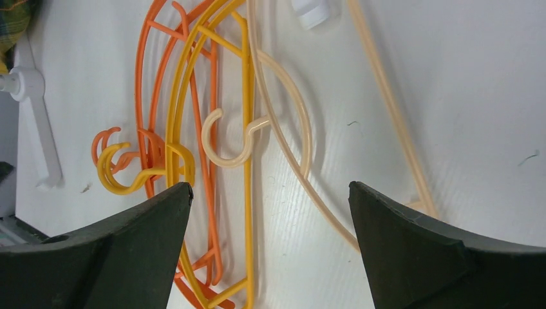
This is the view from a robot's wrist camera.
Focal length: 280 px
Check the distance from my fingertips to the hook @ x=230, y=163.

15.8 cm

